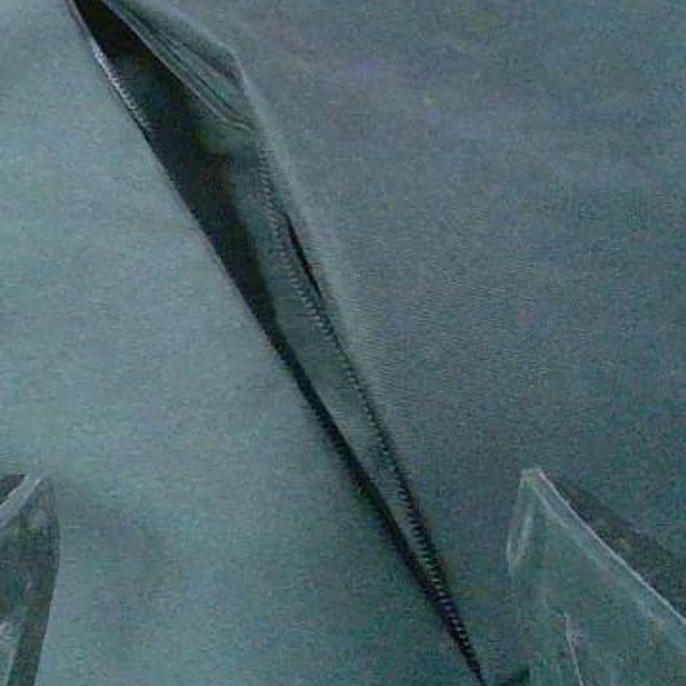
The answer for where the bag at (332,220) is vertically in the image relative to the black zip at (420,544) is up.
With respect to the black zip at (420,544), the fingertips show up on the left side of the frame.
